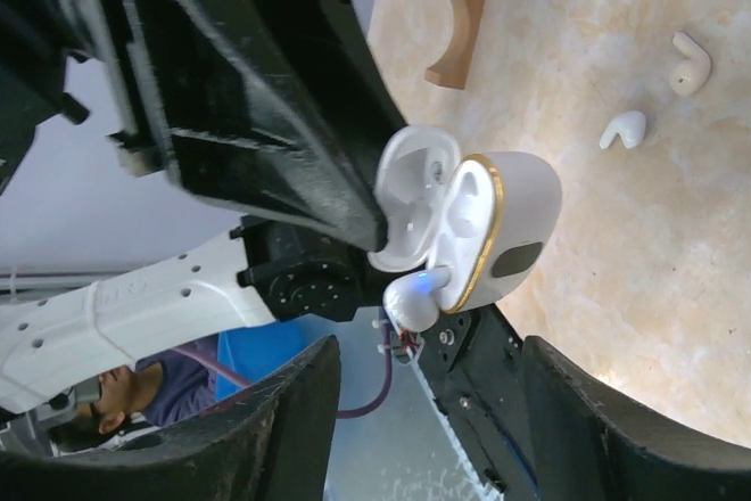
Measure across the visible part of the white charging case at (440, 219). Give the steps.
Actual size ≈ 5.1 cm
Edges: (377, 202), (543, 248)
Apparent size = √((543 - 377)² + (248 - 202)²) = 172 px
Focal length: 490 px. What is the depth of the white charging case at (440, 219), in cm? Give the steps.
Distance = focal length · actual size / apparent size = 490 · 5.1 / 172 = 14.5 cm
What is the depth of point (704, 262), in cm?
23.0
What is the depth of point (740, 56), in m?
0.212
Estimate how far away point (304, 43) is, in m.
0.163
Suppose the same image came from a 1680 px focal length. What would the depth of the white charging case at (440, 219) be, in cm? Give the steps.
Distance = focal length · actual size / apparent size = 1680 · 5.1 / 172 = 49.8 cm
